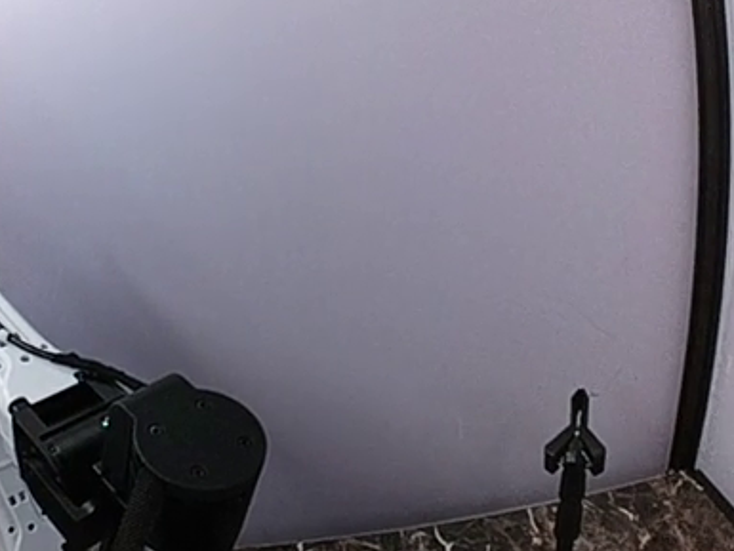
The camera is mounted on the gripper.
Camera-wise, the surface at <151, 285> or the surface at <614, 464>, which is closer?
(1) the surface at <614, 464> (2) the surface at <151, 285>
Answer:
2
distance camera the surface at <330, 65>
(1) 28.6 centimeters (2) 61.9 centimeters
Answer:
2
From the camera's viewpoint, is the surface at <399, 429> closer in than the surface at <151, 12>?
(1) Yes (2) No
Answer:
2
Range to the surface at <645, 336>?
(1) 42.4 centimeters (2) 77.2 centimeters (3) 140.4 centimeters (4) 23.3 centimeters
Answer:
2
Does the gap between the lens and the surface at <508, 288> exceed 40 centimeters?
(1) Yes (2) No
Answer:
1
